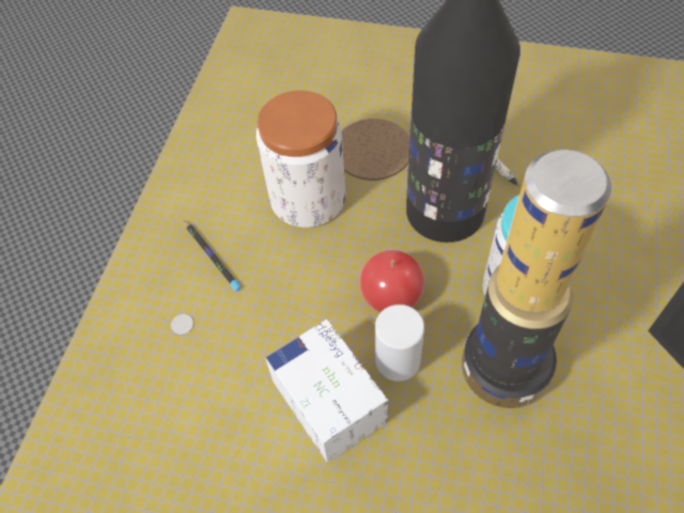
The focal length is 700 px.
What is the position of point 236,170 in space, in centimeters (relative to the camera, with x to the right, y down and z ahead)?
(-12.4, -10.2, 83.1)

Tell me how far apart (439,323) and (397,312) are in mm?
93

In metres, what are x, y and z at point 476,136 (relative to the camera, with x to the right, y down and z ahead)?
(0.118, -0.106, 0.621)

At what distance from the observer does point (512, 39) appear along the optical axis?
0.57m

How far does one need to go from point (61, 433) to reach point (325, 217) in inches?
13.43

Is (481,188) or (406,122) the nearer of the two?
(481,188)

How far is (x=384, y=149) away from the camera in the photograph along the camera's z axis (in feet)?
2.73

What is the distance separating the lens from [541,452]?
639mm

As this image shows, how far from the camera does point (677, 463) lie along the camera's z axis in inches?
24.74

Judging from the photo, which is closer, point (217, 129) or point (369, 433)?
point (369, 433)

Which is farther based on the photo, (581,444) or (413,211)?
(413,211)

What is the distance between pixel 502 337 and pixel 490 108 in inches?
7.58

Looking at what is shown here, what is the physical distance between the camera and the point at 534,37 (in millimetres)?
1973

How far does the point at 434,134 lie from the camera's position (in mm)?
629

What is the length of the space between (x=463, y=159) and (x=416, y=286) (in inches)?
5.11

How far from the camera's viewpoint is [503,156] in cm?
82.4

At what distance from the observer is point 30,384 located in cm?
148.0
